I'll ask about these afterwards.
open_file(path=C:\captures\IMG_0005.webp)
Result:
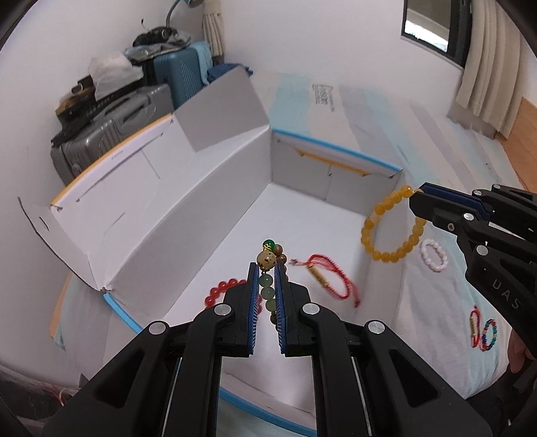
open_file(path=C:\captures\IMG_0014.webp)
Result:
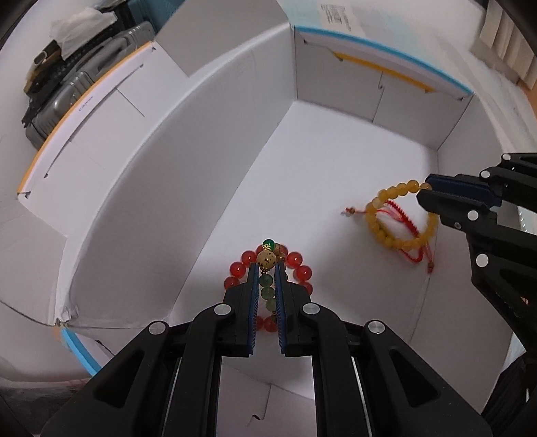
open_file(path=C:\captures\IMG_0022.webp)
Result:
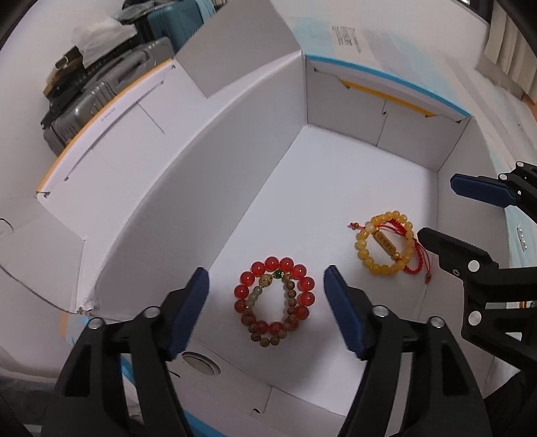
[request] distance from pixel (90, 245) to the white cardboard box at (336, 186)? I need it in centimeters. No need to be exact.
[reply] approx. 35 cm
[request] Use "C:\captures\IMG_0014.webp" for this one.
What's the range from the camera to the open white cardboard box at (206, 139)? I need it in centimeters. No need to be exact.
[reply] approx. 14 cm
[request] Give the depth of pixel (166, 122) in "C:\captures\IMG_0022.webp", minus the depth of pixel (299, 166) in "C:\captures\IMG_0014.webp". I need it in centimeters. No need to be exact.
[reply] 9 cm
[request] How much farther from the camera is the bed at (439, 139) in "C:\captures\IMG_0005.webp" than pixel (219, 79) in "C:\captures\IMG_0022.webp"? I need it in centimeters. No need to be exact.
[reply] 40 cm
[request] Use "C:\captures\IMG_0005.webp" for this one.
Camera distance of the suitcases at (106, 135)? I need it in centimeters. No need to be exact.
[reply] approx. 39 cm
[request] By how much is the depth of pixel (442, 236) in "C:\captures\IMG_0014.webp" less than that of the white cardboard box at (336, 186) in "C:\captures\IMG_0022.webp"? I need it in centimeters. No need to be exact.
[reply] 8 cm
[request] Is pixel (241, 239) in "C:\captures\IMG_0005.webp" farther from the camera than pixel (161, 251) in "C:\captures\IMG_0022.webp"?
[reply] yes
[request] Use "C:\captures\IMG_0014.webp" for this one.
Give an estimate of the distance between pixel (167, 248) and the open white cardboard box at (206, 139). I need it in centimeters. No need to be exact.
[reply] approx. 9 cm
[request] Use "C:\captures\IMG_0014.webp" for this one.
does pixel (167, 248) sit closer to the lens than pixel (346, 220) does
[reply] yes
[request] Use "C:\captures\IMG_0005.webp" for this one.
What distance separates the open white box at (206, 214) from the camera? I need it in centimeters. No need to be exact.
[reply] approx. 26 cm
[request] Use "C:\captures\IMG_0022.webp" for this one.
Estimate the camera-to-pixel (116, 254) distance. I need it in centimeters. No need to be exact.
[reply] approx. 10 cm
